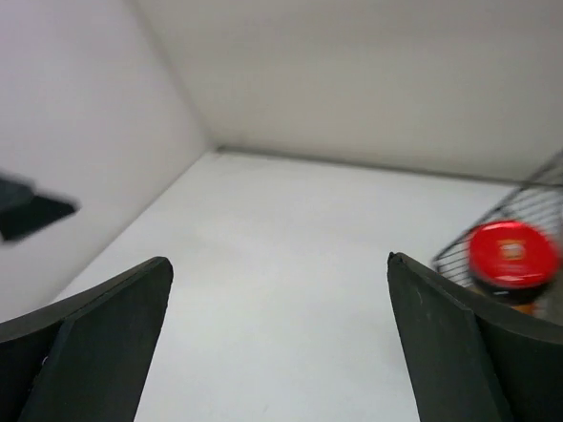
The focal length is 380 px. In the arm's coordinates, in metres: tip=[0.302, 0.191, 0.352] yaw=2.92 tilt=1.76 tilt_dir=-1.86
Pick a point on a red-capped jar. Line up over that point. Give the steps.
Red-capped jar: at (513, 259)
Where the gripper would land: below the picture
Error right in the picture ≈ 0.139 m
Error up in the picture ≈ 0.099 m
Picture right, in the arm's axes = (cos(yaw), sin(yaw)) = (cos(2.92), sin(2.92)) = (-0.976, 0.220)
Picture up, in the arm's axes = (-sin(yaw), cos(yaw)) = (-0.220, -0.976)
Move = error right × picture right + error up × picture up = 0.139 × (-0.976, 0.220) + 0.099 × (-0.220, -0.976) = (-0.157, -0.066) m
Goal = tip + move = (0.302, 0.191) + (-0.157, -0.066) = (0.145, 0.125) m
Length of the move = √((-0.157)² + (-0.066)²) = 0.170 m
Lined up before moving (within 0.02 m)? 0.170 ≥ 0.02, so no
